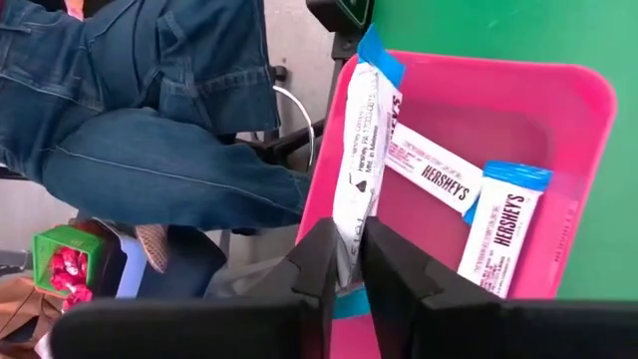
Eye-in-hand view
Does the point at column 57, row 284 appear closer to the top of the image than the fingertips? no
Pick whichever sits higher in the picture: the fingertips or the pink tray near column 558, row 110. the pink tray near column 558, row 110
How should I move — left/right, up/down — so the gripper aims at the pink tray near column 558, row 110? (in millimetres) right: 116 mm and up: 30 mm
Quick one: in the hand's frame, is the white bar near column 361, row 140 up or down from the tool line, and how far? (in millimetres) up: 32 mm
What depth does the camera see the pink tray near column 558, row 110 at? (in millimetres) approx. 168 mm
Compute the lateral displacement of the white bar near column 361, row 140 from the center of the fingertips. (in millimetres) right: 3 mm
